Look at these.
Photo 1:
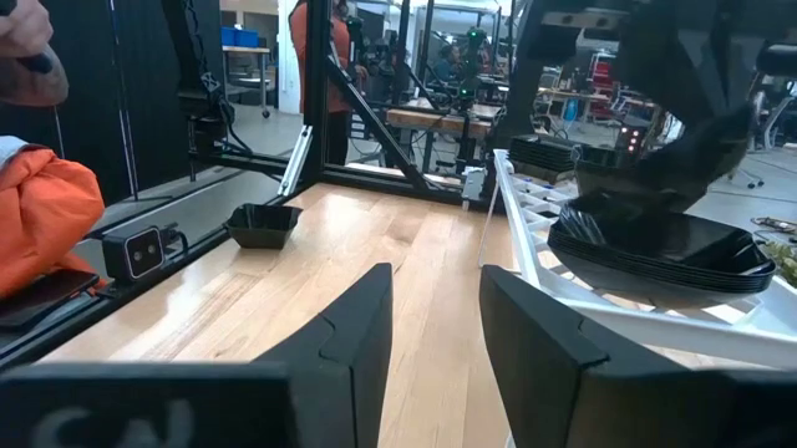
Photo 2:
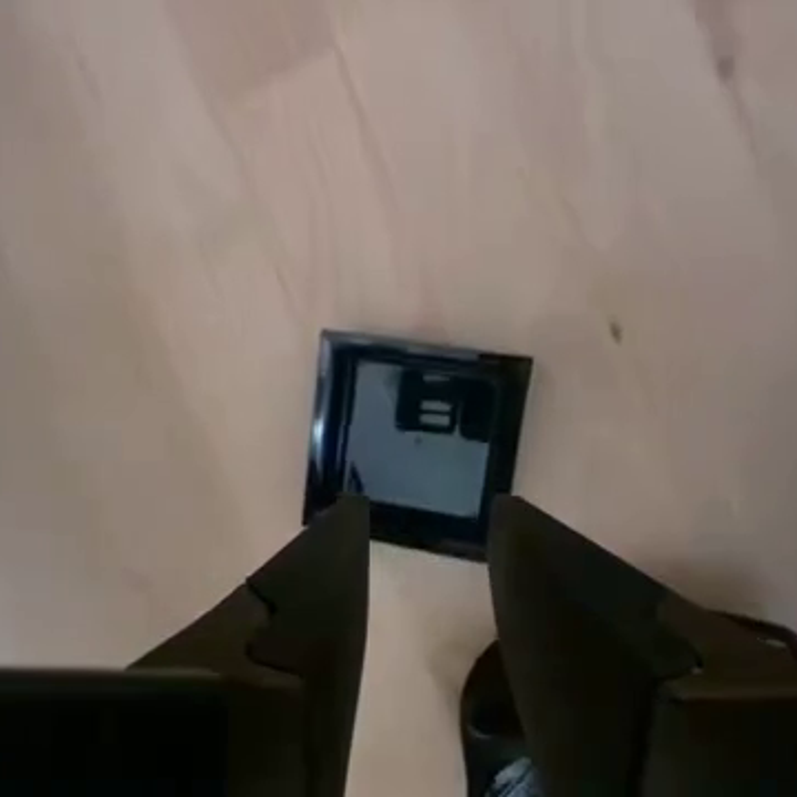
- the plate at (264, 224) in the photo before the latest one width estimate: 8.4 centimeters
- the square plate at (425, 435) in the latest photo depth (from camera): 21.9 centimeters
